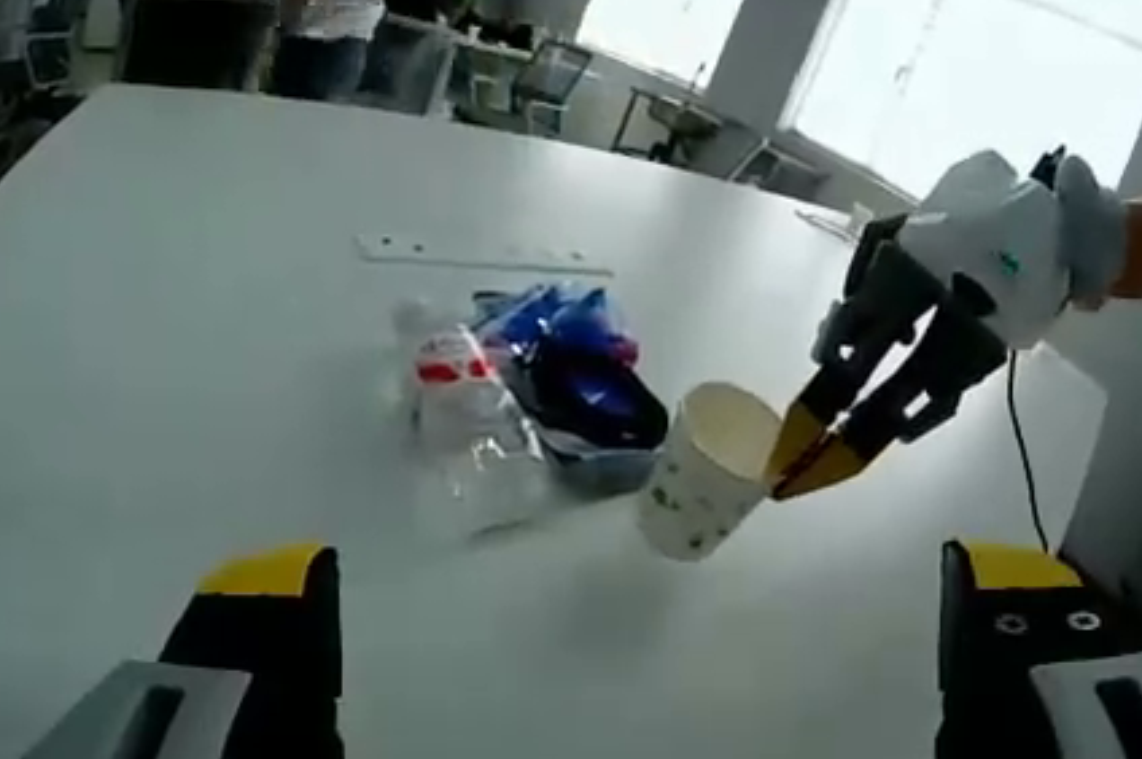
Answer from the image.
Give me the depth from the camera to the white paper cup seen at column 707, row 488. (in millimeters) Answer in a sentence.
The depth is 257 mm.
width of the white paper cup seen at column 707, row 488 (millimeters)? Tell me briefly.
Just about 54 mm.
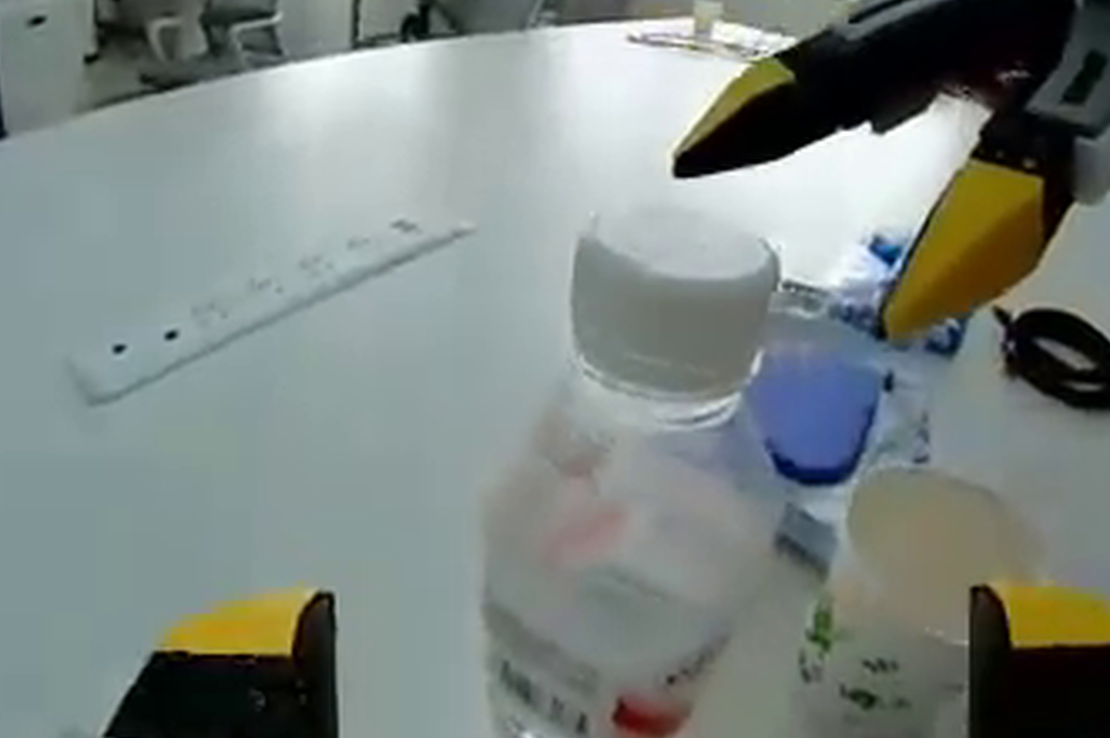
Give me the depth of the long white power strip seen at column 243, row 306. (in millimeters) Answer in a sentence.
The depth is 370 mm.
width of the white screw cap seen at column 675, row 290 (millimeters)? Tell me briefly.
Just about 29 mm.
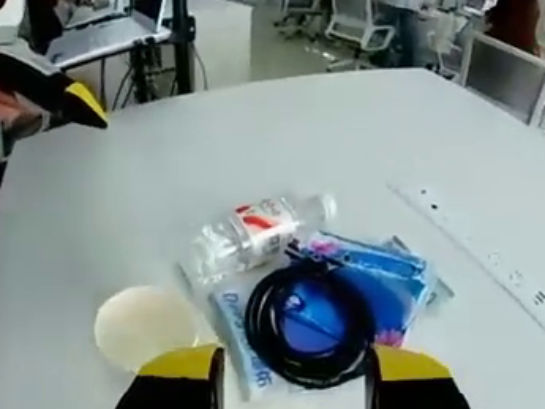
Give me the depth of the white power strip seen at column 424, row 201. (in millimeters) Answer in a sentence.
The depth is 442 mm.
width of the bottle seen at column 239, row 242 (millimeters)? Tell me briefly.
Just about 57 mm.
